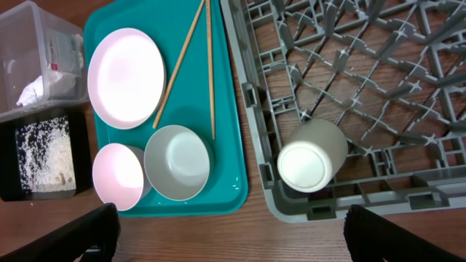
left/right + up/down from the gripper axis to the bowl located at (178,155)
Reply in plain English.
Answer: It's 94 mm to the left and 143 mm down.
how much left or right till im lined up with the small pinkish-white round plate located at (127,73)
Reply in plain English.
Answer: 203 mm to the left, roughly.
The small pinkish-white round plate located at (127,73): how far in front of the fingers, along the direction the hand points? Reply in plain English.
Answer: 385 mm in the pointing direction.
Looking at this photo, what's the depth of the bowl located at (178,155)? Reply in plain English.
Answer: Its depth is about 417 mm.
